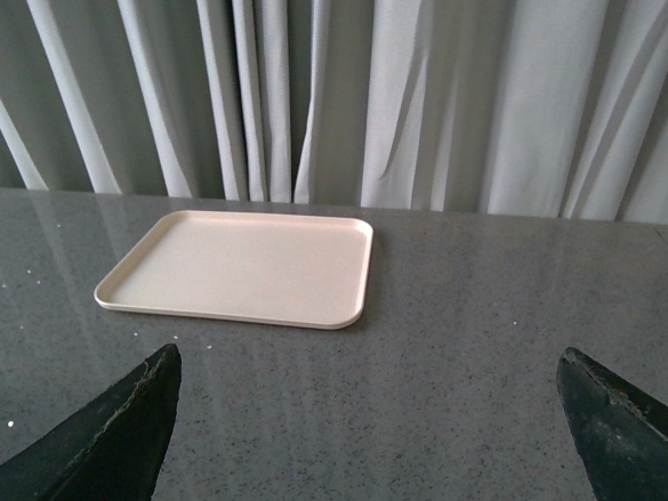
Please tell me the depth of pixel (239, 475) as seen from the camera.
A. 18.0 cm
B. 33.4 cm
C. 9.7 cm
B

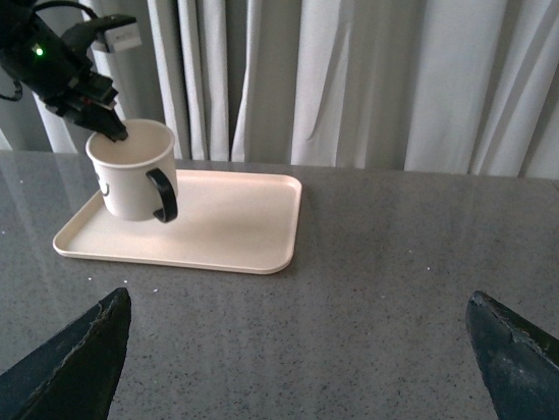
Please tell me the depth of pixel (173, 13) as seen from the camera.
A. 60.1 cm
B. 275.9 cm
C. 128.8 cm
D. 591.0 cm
A

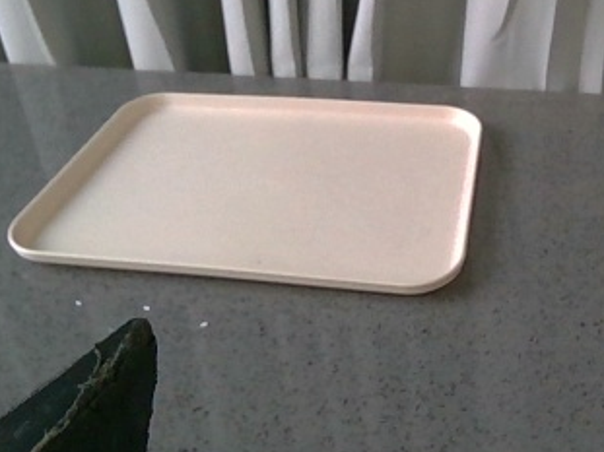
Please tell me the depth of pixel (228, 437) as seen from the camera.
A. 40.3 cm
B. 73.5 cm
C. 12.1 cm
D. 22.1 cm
A

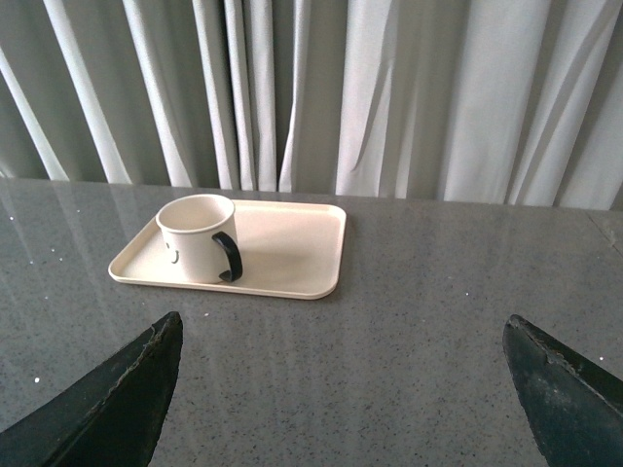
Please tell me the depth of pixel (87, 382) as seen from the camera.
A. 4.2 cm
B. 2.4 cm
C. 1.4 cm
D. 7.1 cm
D

